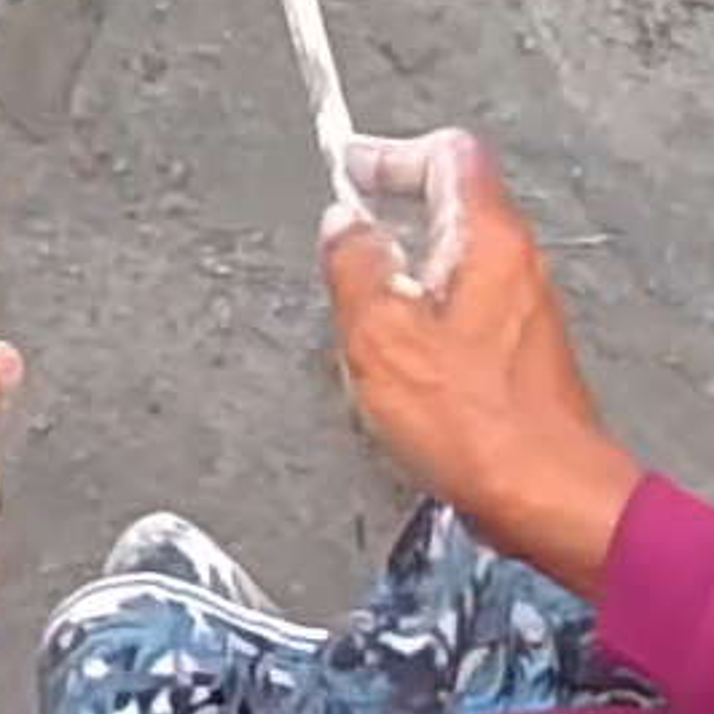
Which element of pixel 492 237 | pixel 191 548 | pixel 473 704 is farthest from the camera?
pixel 191 548

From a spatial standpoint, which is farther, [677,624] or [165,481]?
[165,481]

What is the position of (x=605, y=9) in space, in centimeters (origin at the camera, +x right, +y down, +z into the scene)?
(21.1, -29.5, 129.9)

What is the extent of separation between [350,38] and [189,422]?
0.354 metres

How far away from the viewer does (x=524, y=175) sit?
4.275 ft

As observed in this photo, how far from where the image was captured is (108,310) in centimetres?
133.4

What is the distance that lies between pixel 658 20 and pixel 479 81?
6.51 inches

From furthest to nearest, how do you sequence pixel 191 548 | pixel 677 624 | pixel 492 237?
pixel 191 548
pixel 492 237
pixel 677 624

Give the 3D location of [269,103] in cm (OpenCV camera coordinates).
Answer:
(-7.1, -20.9, 128.3)

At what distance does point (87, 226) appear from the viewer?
1.329 meters

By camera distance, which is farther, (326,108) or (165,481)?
(165,481)

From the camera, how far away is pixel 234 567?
1303 millimetres

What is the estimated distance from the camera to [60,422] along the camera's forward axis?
1347mm

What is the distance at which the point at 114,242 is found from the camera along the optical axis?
1.328 meters

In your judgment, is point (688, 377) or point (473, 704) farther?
point (688, 377)

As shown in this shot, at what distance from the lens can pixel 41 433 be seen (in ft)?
4.417

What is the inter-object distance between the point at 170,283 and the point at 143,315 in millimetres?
36

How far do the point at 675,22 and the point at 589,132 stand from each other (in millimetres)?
123

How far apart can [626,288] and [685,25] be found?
23.0cm

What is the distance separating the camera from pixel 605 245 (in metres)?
1.298

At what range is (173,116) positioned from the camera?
1305mm

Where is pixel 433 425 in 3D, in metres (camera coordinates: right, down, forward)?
(0.021, 0.019, 0.427)

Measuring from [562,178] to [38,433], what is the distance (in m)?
0.498
